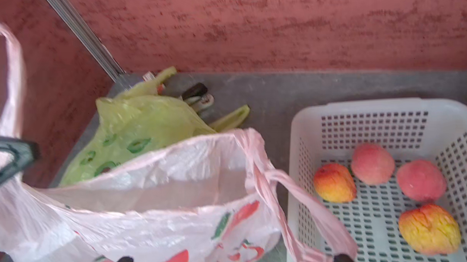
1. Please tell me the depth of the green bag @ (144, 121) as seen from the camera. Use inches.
25.8 in
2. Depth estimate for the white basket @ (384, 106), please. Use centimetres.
43.1 cm
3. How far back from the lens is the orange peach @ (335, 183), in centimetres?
42.0 cm
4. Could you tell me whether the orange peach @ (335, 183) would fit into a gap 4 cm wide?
no
